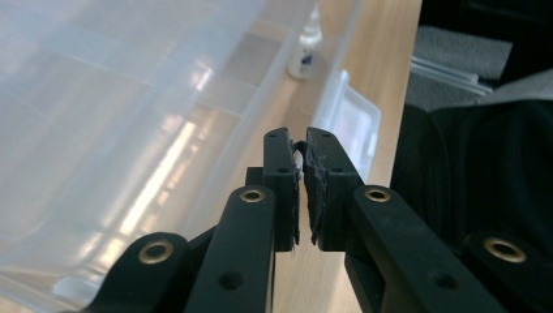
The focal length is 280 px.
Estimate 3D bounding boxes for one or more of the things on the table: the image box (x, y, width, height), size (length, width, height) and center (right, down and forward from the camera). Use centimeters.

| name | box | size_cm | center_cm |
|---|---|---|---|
| white plastic bottle | [287, 5, 35, 75] | [2.8, 2.7, 6.7] | [2.9, -11.3, 29.9] |

